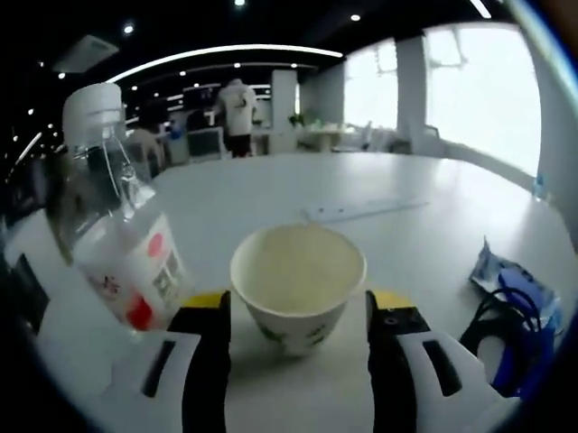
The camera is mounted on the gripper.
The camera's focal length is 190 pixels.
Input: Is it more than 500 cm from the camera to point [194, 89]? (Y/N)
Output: N.
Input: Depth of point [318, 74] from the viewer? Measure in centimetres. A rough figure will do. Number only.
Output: 457
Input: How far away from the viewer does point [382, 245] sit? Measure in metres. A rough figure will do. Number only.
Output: 0.23
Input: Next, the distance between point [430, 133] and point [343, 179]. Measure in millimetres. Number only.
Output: 1274
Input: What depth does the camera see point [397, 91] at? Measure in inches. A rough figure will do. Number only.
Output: 90
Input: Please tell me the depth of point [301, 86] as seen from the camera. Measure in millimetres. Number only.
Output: 5068
